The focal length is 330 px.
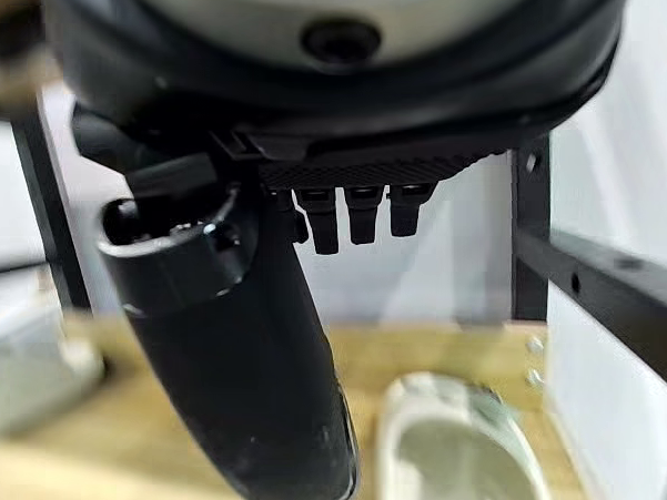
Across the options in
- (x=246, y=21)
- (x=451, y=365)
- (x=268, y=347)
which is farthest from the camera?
(x=451, y=365)

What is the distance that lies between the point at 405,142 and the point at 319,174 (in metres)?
0.020

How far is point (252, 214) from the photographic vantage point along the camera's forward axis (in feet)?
0.199

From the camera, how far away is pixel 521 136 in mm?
58

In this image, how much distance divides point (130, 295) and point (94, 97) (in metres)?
0.031

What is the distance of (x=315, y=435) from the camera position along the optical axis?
0.249 feet

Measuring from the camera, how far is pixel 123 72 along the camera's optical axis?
0.046m

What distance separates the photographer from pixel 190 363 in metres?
0.062

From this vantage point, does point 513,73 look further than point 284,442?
No

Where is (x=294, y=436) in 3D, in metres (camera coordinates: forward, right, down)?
(0.074, -0.009, 0.042)

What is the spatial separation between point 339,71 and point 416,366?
10.61 inches

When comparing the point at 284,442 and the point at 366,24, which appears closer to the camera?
the point at 366,24

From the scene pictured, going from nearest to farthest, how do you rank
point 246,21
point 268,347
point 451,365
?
point 246,21
point 268,347
point 451,365

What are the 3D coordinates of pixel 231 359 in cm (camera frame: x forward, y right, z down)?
(6.3, -2.0, 2.1)

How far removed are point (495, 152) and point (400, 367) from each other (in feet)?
0.814

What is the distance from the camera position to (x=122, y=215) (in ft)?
0.198

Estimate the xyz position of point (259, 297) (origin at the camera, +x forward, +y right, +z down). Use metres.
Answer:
(0.062, -0.014, 0.009)

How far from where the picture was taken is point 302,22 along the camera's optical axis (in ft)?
0.136

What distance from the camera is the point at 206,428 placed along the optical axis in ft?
0.224

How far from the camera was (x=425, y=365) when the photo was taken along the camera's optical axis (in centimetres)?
27.6

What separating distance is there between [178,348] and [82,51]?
0.156 feet

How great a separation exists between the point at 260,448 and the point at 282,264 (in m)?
0.042

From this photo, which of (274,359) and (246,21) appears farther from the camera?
(274,359)
